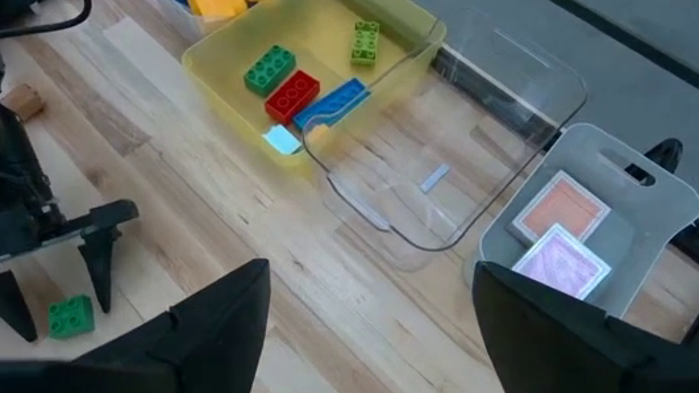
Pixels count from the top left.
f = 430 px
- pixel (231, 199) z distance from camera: 18.4 inches.
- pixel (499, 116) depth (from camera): 20.8 inches.
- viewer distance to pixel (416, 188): 19.1 inches.
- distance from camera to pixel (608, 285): 16.7 inches.
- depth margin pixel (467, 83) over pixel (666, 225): 4.6 inches.
